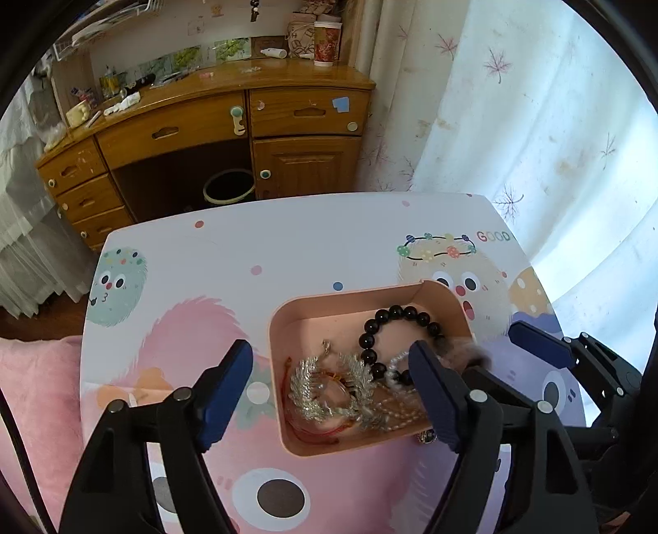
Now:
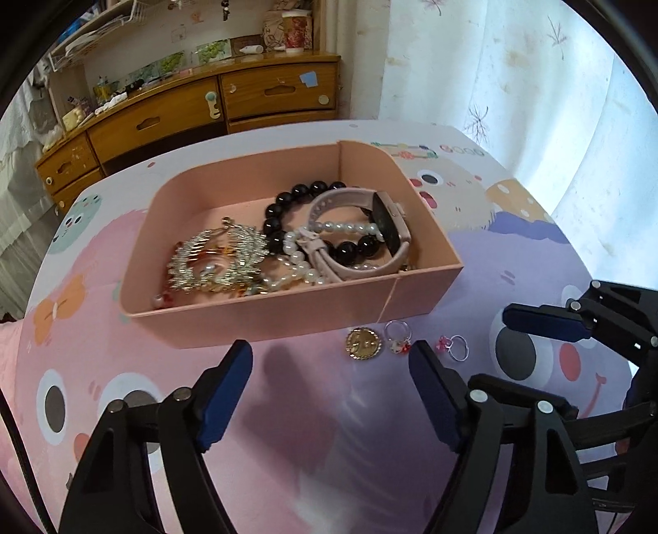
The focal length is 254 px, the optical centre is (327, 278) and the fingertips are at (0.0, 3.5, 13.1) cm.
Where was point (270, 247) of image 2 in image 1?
[372, 377]
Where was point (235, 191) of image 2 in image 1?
[326, 311]
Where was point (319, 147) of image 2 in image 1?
[407, 286]
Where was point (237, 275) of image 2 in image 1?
[361, 412]
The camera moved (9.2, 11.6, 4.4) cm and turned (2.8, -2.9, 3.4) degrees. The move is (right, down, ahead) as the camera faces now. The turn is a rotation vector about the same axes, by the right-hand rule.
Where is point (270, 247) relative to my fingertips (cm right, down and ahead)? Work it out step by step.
In image 1: (372, 377)
Lens distortion: small
With the camera's turn undone = (372, 377) rotated by (-2.8, 2.9, -3.4) degrees = (393, 389)
Disparity in y = 389 - 247 = 142 px
Pixels from centre = 389 - 278 = 111 px
Depth = (focal length * move down - pixels from centre * move ahead) / disparity = (254 * 11.6 - 111 * 4.4) / 142 = (2946.4 - 488.4) / 142 = 2458 / 142 = 17.3 cm
Right of the camera = (x - centre x) * depth / focal length = (270 - 327) * 17.3 / 254 = -3.9 cm
Down from the camera = (y - centre y) * depth / focal length = (247 - 278) * 17.3 / 254 = -2.1 cm
From the fingertips = (right, down, depth) - fingertips = (-3.9, -2.1, 17.3) - (0.0, 3.5, 13.1) = (-3.9, -5.6, 4.2) cm
Between the fingers? no
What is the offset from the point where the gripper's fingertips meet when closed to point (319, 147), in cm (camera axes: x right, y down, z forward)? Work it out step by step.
In image 1: (407, 286)
Lens distortion: too large to triangulate
Estimated depth ~ 17.9 cm
Right of the camera ~ -0.7 cm
Down from the camera ~ -10.2 cm
From the fingertips = (right, down, depth) - fingertips = (-0.7, -10.2, 17.9) - (0.0, 3.5, 13.1) = (-0.7, -13.7, 4.8) cm
Between the fingers? no
